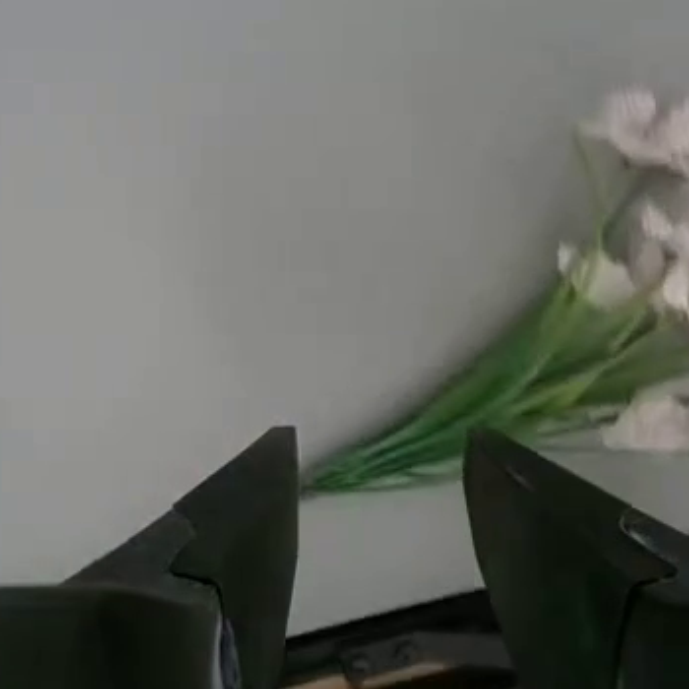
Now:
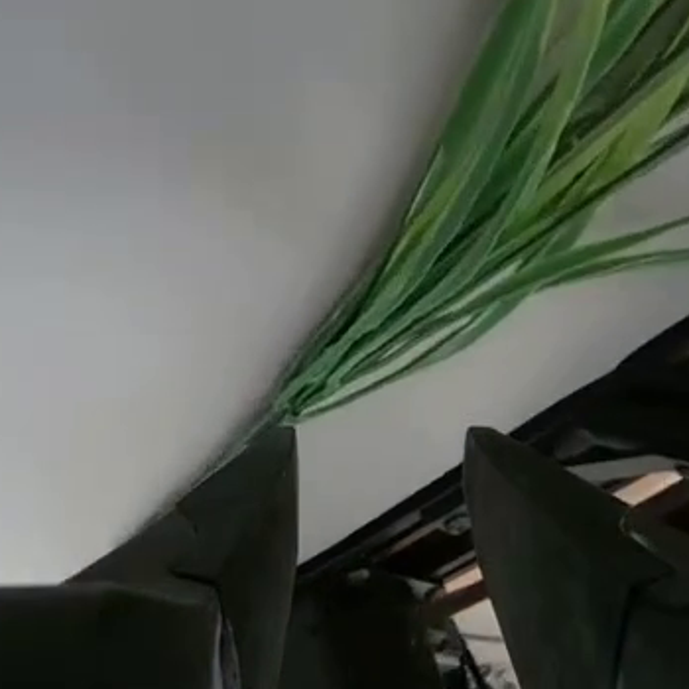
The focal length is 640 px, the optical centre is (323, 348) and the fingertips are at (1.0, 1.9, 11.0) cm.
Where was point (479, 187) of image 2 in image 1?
[480, 390]
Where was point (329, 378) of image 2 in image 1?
[350, 473]
